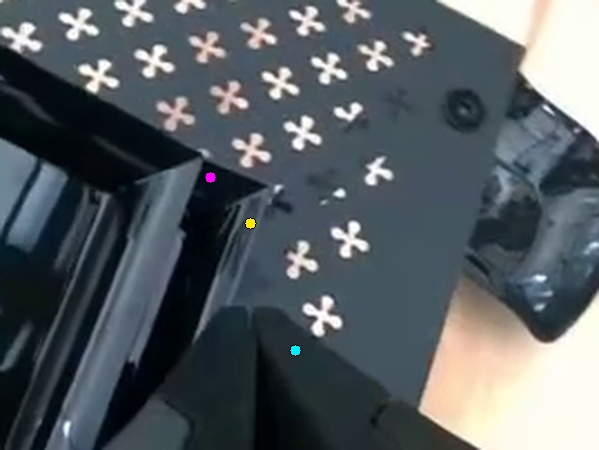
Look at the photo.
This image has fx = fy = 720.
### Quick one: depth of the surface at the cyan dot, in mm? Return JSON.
{"estimate_mm": 88}

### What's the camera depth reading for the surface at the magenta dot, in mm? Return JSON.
{"estimate_mm": 133}

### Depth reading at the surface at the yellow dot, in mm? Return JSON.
{"estimate_mm": 131}

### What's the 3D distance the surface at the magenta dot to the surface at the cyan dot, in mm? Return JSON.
{"estimate_mm": 53}

